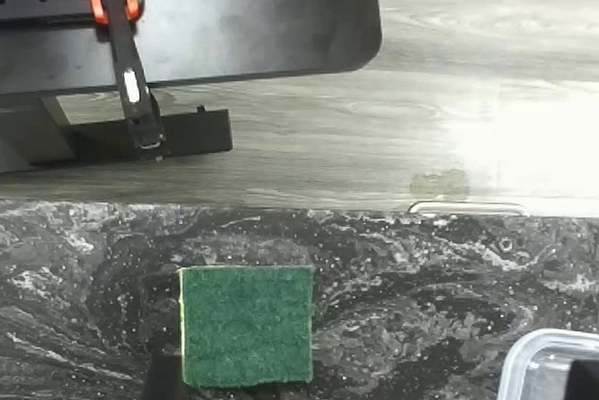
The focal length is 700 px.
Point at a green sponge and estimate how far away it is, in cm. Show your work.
Position in the image: (247, 326)
Opposite edges: (178, 326), (311, 326)
Size in pixels = 311 - 178 = 133 px
True size ≈ 8.2 cm
Depth = focal length · true size / size in pixels = 700 · 8.2 / 133 = 43.2 cm
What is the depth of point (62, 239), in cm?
42.4
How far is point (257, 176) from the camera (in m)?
1.336
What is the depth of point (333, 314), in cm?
45.4
